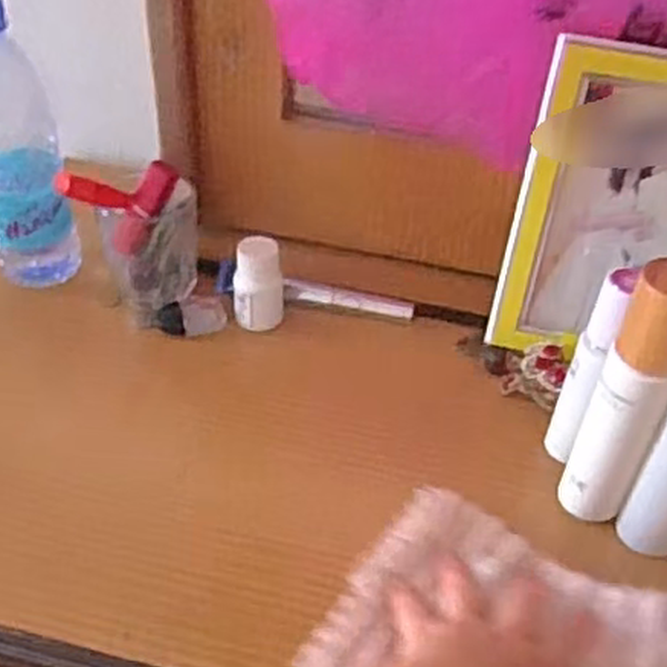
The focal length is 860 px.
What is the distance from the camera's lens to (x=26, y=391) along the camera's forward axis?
647 millimetres

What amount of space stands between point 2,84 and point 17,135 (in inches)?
1.38

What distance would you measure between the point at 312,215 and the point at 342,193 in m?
0.032

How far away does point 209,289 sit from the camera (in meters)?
0.708

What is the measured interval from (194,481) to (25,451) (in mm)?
125

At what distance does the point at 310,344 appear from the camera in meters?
0.734

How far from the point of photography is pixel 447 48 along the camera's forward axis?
601mm

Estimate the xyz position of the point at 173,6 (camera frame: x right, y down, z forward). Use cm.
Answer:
(-11.3, -22.5, 64.0)

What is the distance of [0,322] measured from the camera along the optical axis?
2.218ft

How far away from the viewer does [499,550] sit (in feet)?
1.635

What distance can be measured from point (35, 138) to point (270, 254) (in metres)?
0.189

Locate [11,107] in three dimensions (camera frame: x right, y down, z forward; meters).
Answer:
(-0.226, -0.155, 0.627)

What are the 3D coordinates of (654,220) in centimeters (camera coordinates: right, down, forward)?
(22.5, -7.6, 62.6)

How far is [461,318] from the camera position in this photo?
742 mm

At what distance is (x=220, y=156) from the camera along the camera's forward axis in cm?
70.4

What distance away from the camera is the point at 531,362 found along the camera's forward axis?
0.627 metres
